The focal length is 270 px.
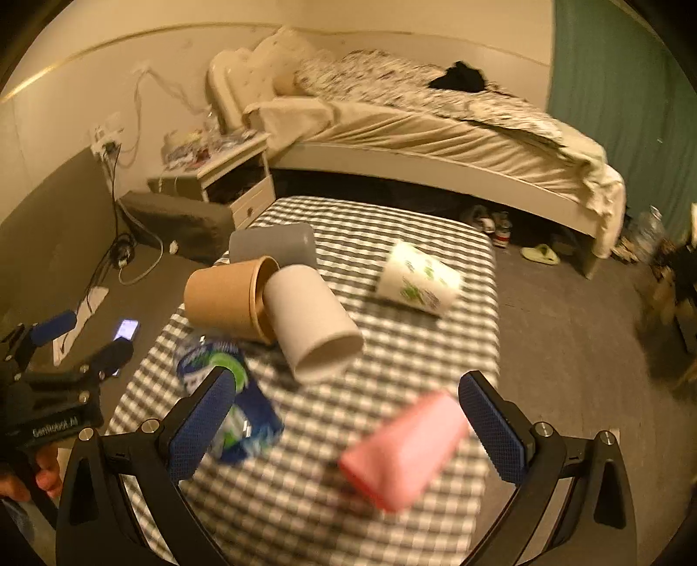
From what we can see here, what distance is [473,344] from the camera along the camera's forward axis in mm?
265

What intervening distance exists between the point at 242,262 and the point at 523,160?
1.130m

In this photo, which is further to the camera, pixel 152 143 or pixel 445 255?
pixel 152 143

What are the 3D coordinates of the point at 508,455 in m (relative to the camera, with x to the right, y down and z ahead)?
(0.051, 0.051, 0.062)

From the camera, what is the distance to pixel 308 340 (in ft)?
0.669

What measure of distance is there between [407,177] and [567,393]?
3.527ft

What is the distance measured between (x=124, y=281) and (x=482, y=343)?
923 mm

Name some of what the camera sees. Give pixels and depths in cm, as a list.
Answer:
- white cup [312,325]: 21.1 cm
- blue labelled can [255,412]: 17.6 cm
- floor [566,327]: 83.3 cm
- grey cup [272,246]: 29.0 cm
- pink faceted cup [405,449]: 15.1 cm
- brown paper cup [225,298]: 22.6 cm

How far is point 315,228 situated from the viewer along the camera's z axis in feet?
1.345

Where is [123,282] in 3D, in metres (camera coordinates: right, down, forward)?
(-0.700, -0.033, 0.624)

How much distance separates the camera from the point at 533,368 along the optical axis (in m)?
0.735

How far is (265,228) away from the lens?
0.304m

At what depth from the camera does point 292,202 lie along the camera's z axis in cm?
46.7

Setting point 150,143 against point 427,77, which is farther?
point 427,77

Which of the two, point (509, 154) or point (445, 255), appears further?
point (509, 154)

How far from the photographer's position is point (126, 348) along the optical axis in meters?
0.130

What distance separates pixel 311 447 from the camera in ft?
0.666

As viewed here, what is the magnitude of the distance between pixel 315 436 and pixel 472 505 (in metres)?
0.155
